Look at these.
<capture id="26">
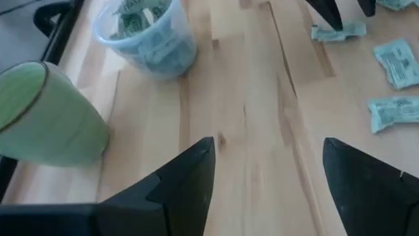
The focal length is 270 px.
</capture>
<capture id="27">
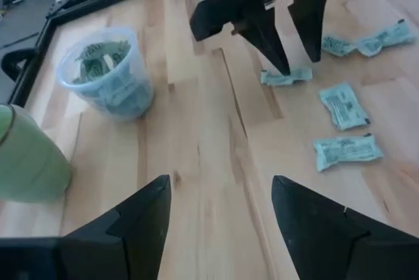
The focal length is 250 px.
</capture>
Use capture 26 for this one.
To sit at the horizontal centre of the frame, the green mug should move right.
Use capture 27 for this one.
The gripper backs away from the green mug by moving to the right.
